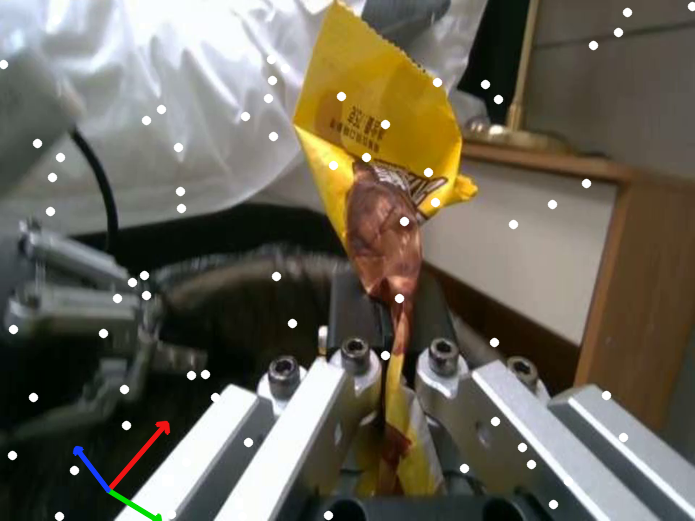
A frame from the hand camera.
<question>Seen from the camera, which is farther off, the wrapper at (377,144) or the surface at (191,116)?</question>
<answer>the surface at (191,116)</answer>
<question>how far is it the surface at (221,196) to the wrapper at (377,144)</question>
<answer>401 mm</answer>
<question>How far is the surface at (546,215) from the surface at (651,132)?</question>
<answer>349 mm</answer>
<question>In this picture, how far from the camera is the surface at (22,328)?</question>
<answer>136 mm</answer>
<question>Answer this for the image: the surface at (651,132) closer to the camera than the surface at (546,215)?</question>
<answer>no</answer>
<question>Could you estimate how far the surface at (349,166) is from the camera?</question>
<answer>127 mm</answer>
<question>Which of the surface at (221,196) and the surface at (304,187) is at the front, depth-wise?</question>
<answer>the surface at (221,196)</answer>
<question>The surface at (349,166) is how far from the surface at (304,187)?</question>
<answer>456 mm</answer>
